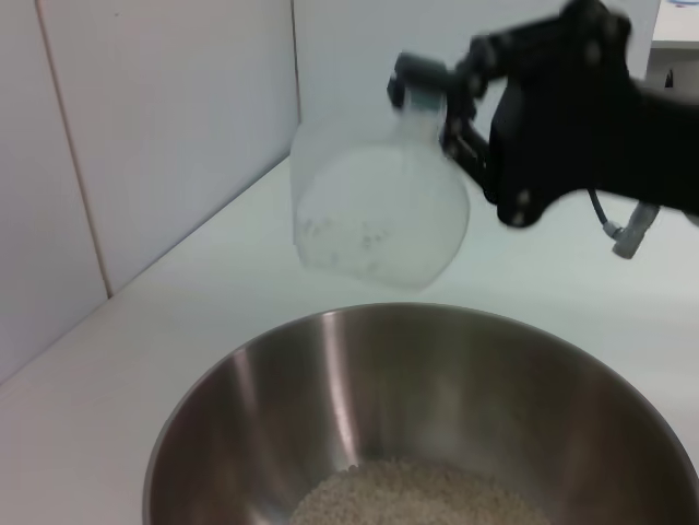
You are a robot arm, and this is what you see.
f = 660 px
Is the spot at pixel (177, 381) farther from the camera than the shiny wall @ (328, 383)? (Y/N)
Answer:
Y
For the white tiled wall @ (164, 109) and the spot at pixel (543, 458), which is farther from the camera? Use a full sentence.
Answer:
Between the white tiled wall @ (164, 109) and the spot at pixel (543, 458), the one lying at greater depth is the white tiled wall @ (164, 109).
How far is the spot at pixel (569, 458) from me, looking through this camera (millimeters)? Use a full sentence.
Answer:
The picture puts the spot at pixel (569, 458) at a depth of 327 millimetres.
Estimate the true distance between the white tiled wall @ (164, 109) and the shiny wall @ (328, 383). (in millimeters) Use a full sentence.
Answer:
The Euclidean distance from the white tiled wall @ (164, 109) to the shiny wall @ (328, 383) measures 332 millimetres.
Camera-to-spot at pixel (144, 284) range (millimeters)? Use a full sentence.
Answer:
In camera coordinates, the spot at pixel (144, 284) has a depth of 567 millimetres.
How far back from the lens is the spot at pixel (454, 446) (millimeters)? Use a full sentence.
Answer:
The picture puts the spot at pixel (454, 446) at a depth of 368 millimetres.
